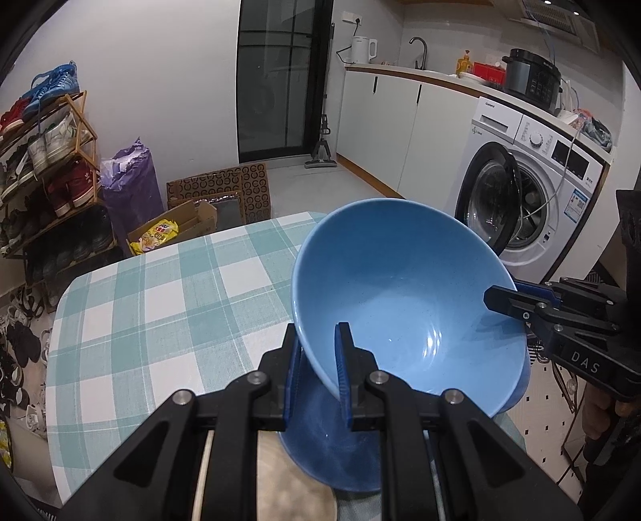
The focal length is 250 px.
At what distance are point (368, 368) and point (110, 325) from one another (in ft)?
1.43

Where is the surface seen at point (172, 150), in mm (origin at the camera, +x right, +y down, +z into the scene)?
(-647, -511, 862)

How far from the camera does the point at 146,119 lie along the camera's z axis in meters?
0.70

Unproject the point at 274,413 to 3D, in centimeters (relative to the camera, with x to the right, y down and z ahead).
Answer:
(-1.3, 4.5, 6.5)

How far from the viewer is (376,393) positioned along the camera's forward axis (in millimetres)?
72

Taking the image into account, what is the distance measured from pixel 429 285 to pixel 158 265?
462 mm

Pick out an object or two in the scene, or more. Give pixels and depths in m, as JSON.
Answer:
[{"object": "table", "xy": [160, 305], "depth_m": 0.347}]

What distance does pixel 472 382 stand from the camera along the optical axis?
5.42 inches

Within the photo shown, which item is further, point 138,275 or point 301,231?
point 301,231

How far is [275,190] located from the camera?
5.188 ft

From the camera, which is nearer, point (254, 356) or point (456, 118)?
point (254, 356)

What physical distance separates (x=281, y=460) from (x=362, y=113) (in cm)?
189.7

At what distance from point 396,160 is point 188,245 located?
1.38 metres

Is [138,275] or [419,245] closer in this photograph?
[419,245]

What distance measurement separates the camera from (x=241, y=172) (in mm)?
1073

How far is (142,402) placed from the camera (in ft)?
0.75

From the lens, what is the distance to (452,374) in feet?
0.52

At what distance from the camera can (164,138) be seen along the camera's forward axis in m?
0.81
